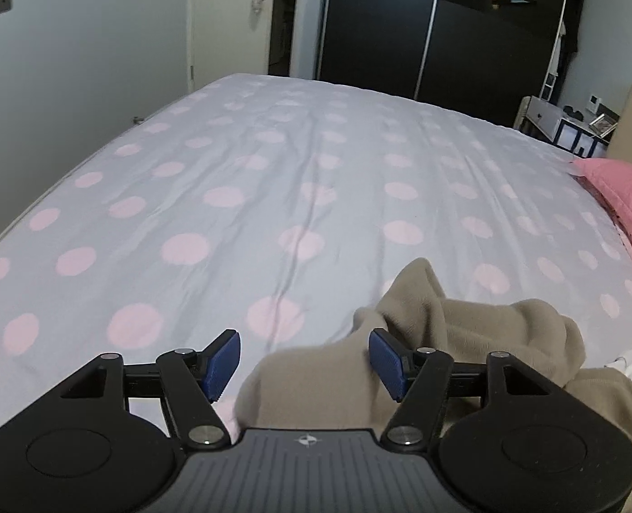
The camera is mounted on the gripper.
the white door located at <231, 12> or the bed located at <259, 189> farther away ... the white door
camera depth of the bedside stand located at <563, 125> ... 127 cm
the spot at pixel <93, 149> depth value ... 143 cm
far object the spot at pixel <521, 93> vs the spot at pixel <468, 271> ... the spot at pixel <521, 93>
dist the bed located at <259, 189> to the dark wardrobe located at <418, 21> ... 189 cm
